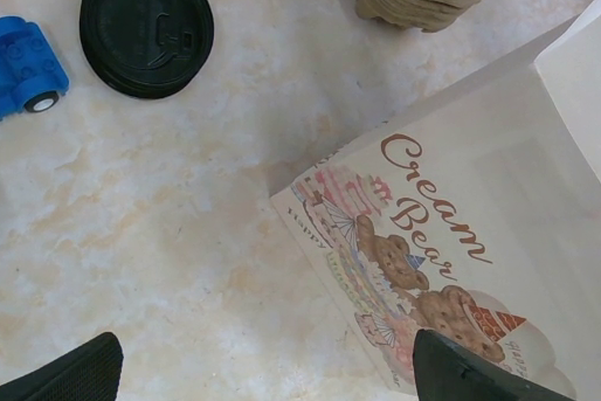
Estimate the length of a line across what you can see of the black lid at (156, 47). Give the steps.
Real size: about 9.0 cm
Edges: (84, 47), (211, 47)
Size in the image = 211 - 84 = 127 px
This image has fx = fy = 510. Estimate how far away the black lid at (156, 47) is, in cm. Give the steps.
Depth = focal length * real size / size in the image = 510 * 9.0 / 127 = 36.1 cm
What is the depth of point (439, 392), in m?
0.125
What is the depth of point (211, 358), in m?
0.409
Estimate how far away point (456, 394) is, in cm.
11.5
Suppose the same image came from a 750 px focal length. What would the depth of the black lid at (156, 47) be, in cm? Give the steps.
Depth = focal length * real size / size in the image = 750 * 9.0 / 127 = 53.1 cm
